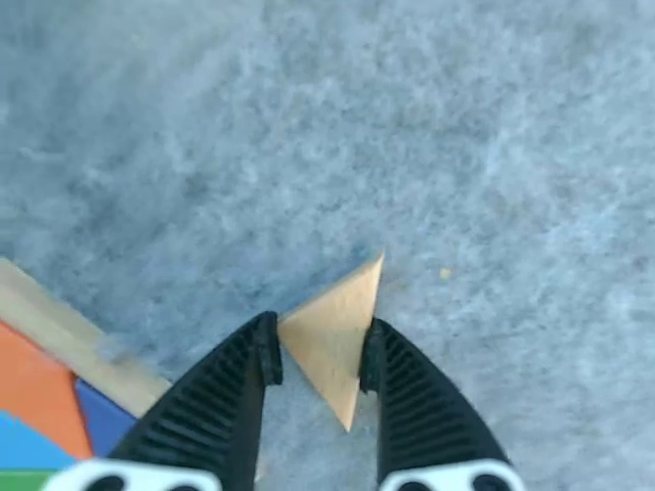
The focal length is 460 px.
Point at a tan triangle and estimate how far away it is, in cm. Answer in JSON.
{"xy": [323, 331], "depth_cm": 11.7}
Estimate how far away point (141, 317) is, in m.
0.130
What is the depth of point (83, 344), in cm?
12.6
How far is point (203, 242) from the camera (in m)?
0.122
